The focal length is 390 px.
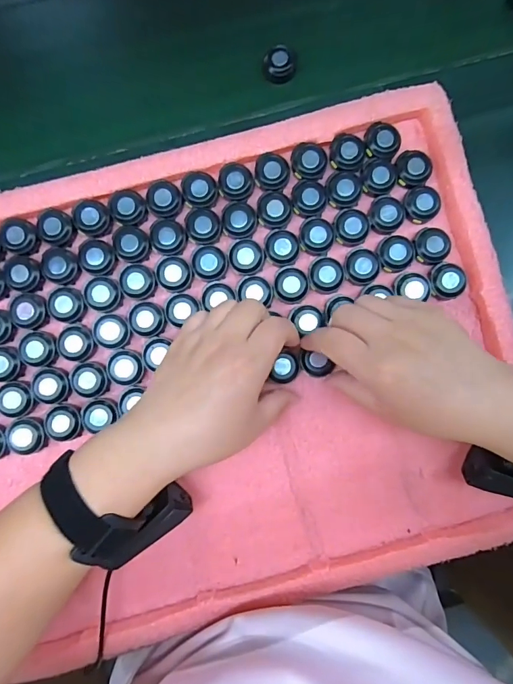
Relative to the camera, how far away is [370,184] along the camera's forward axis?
1.075 feet

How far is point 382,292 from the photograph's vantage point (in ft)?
1.051

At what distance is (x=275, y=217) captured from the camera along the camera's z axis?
1.064 feet

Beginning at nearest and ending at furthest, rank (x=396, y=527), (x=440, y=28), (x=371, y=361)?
1. (x=371, y=361)
2. (x=396, y=527)
3. (x=440, y=28)

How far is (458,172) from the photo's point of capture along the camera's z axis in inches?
12.67

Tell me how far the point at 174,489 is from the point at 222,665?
0.116m

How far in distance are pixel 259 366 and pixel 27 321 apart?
205 millimetres

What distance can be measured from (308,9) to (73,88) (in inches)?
9.54

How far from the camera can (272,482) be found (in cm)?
32.6

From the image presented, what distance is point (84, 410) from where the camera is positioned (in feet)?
1.060

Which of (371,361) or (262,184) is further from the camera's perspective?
(262,184)

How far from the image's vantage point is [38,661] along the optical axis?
30.7 cm

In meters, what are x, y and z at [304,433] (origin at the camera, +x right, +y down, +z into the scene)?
(0.041, 0.077, 0.327)

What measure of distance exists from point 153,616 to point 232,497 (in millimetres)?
115

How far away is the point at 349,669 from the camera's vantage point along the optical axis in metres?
0.229

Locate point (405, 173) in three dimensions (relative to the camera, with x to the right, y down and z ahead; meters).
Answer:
(0.125, -0.140, 0.324)

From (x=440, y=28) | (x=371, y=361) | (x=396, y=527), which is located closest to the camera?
(x=371, y=361)

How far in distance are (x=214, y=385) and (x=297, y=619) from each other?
178 millimetres

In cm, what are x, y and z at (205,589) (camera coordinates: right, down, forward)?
(-4.2, 20.3, 32.2)

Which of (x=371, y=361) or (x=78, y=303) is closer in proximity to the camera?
(x=371, y=361)

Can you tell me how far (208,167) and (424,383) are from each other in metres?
0.239

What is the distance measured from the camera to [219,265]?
0.323 m

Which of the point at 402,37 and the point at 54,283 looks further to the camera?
the point at 402,37
